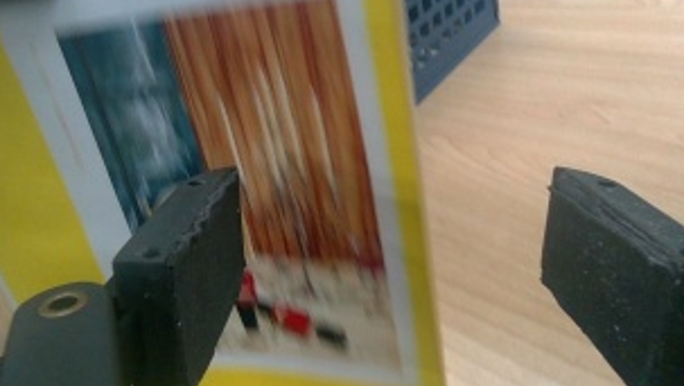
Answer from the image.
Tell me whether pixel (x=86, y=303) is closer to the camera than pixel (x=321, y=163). yep
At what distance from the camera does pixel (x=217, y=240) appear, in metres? 0.081 meters
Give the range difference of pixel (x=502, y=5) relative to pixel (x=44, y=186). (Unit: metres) 0.321 meters
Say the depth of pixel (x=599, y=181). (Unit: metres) 0.084 meters
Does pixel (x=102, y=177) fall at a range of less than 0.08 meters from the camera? nope
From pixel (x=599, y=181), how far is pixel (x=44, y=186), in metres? 0.146 meters
